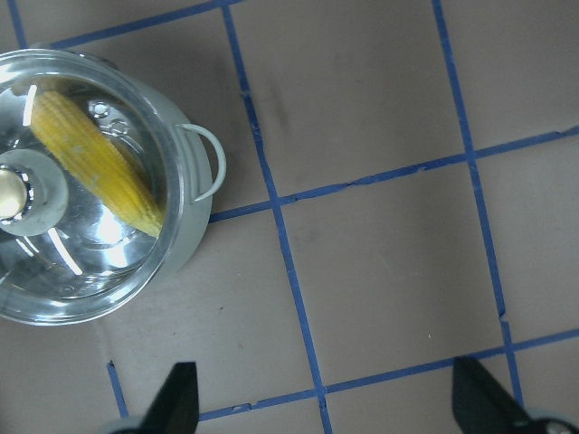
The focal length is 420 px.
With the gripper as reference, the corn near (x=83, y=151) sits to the left.
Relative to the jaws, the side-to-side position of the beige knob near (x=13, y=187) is 21.7 centimeters to the left.
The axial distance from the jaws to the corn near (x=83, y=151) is 25.2 centimeters.
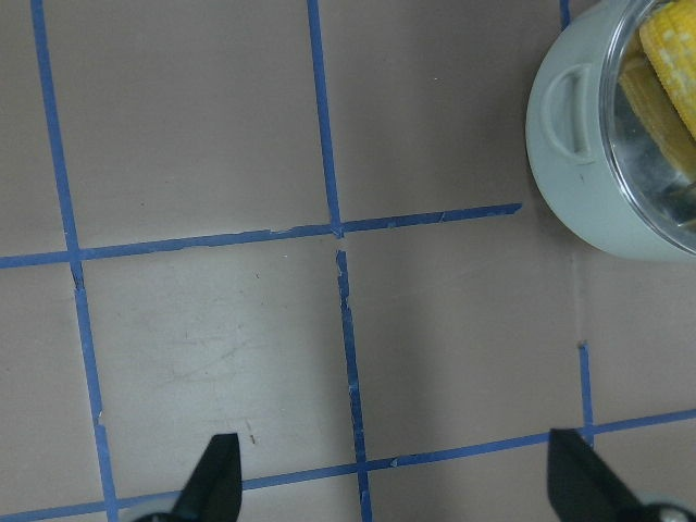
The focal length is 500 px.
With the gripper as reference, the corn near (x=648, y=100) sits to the right.
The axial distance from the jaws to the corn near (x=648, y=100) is 31.7 centimeters.
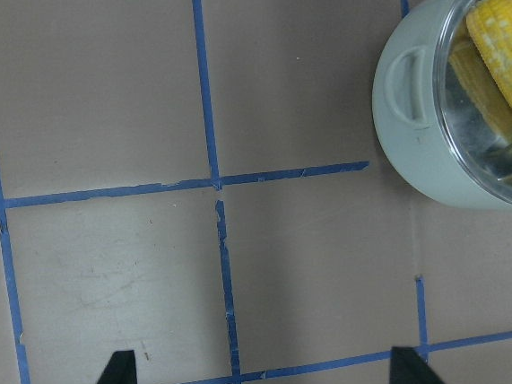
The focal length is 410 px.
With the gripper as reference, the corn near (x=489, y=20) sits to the right.
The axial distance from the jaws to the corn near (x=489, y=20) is 27.1 centimeters.
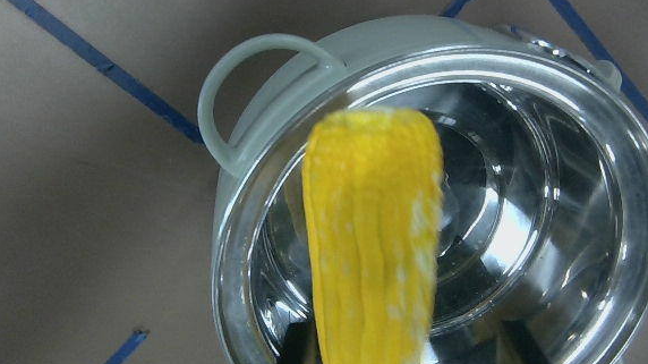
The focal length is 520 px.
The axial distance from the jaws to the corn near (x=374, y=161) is 5.5 centimeters.
